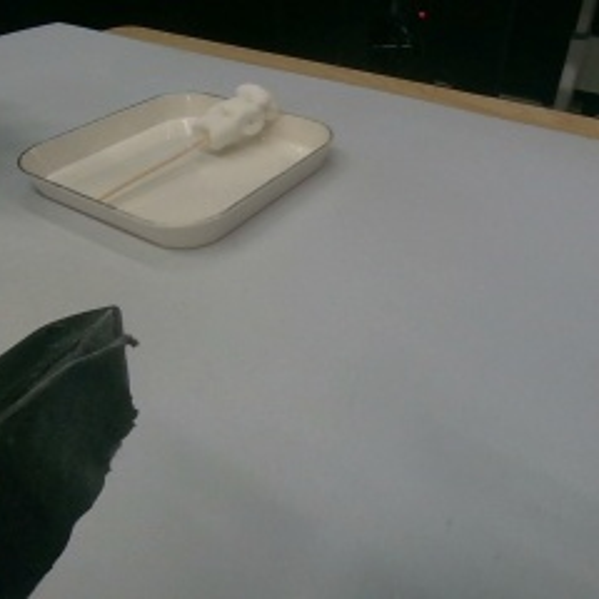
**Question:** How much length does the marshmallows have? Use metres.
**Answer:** 0.059

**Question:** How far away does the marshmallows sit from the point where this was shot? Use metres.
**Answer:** 0.360

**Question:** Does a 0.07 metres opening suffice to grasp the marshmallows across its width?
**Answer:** Yes.

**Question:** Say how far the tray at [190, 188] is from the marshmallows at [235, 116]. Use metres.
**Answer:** 0.069

